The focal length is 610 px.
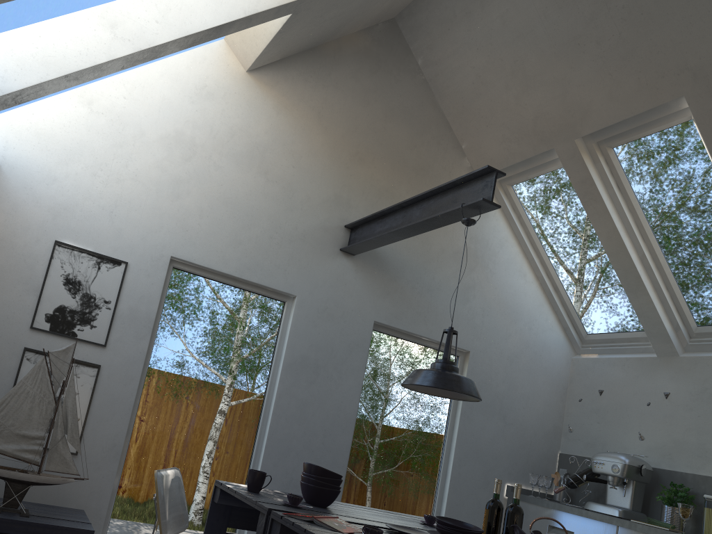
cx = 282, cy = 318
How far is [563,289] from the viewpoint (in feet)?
18.1

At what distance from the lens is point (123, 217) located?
4067 millimetres

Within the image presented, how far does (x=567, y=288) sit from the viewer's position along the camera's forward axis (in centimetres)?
548

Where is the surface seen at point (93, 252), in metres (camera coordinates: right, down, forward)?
(-1.21, -0.44, 3.96)

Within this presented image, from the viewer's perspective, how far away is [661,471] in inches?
182

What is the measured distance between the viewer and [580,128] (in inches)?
171

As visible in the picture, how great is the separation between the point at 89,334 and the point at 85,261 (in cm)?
47

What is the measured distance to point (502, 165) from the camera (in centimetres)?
507

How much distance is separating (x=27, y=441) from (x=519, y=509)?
260 cm

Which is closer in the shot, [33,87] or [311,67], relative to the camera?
[33,87]

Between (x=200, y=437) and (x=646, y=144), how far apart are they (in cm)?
374

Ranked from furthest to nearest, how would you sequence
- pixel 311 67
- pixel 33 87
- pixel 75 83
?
pixel 311 67 → pixel 75 83 → pixel 33 87

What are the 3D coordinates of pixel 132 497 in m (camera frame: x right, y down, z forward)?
(-1.00, 1.19, 4.04)

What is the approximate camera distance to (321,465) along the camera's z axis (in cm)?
452

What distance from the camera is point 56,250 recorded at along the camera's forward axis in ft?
12.7

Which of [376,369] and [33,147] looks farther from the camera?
[376,369]

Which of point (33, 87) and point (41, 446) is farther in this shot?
point (41, 446)

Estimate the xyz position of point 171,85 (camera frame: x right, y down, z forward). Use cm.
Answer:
(-75, -164, 427)

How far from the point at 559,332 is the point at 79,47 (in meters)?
4.63

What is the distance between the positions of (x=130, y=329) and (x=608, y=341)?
413cm

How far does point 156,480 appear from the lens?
2945 millimetres

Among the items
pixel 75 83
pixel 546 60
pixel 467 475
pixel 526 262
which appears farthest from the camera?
pixel 526 262

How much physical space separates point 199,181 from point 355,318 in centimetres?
157
